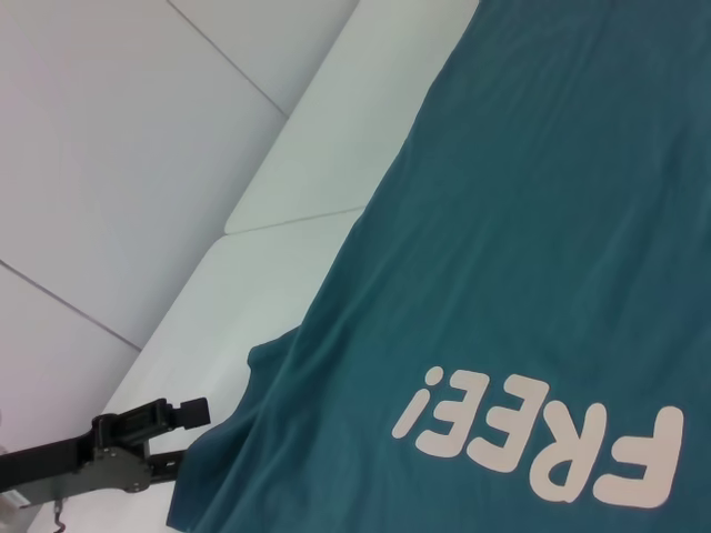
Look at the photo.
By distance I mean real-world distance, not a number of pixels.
[request] Measure point [653, 375] to point [29, 481], straight line.
[reply] 0.434 m
[request] Measure point [89, 364] to point [687, 188], straight line.
[reply] 0.711 m
[request] Measure point [419, 30] to point [420, 54], straight line.
[reply] 0.066 m
[request] Is point [489, 289] or point [420, 54] the nearer one?
[reply] point [489, 289]
[request] Work out how far point [419, 30] is from the camera's viewpoint.
[reply] 0.798 m
[request] please estimate depth for point [687, 188]
[reply] 0.363 m
[request] What depth would a depth sensor at the camera report for point [653, 375]?
[reply] 0.312 m
[request] What's the depth of point [29, 481] in this frame?
[reply] 0.498 m
